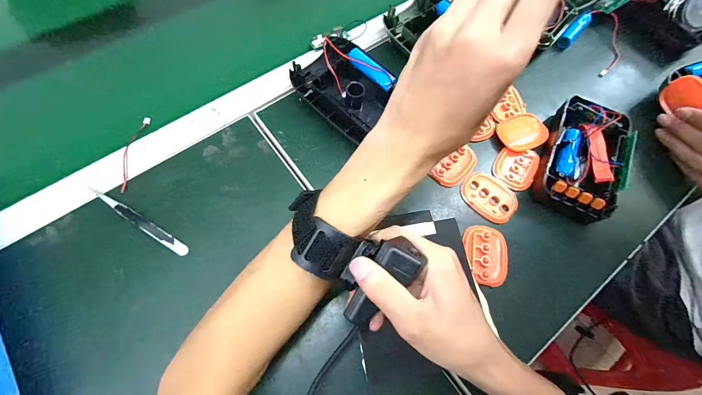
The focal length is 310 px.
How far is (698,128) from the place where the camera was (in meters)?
0.360

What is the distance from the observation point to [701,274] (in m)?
0.492

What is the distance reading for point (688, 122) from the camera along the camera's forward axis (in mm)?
368

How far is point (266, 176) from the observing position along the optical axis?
1.190 feet

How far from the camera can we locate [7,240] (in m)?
0.317

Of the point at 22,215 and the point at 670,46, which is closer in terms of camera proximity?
the point at 22,215

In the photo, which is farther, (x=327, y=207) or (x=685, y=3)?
(x=685, y=3)

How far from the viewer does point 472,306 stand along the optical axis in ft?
0.745

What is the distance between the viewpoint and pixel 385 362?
30.1 cm

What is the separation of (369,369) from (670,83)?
49.8 cm

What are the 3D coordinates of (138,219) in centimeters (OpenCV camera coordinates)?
(-22.1, 2.3, 32.8)

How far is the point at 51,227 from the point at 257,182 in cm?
21.2

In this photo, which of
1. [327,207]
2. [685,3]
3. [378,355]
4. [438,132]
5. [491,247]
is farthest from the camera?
[685,3]

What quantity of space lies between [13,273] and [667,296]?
870 millimetres

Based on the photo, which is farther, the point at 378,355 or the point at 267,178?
the point at 267,178

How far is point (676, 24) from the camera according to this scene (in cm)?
44.6

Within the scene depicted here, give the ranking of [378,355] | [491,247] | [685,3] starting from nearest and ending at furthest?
[378,355], [491,247], [685,3]

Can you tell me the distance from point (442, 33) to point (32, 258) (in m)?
0.419

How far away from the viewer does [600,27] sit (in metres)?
0.473

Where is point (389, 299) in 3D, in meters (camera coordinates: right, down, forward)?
(0.025, 0.067, 0.209)

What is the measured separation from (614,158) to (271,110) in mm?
406

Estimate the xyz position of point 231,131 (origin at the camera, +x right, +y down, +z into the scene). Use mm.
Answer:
(-145, -80, 380)

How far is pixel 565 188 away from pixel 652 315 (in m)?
0.376
